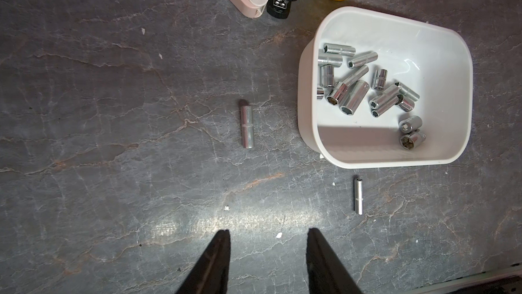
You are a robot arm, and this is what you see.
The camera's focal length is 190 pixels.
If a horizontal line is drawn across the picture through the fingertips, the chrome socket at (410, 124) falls above it.
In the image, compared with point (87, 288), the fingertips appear higher.
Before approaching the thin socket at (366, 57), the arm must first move 0.145 meters to the right and 0.047 meters up.
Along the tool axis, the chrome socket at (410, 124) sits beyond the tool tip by 0.209 meters.
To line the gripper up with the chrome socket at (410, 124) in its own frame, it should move 0.223 meters to the right and 0.043 meters down.
